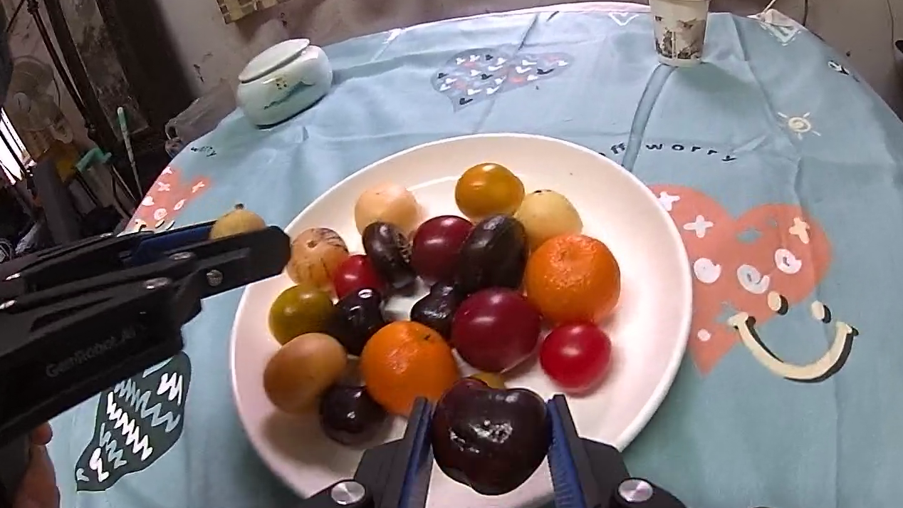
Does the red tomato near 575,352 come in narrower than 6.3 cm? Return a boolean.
true
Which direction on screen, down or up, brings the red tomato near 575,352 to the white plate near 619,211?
up
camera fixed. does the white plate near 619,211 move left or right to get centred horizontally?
left
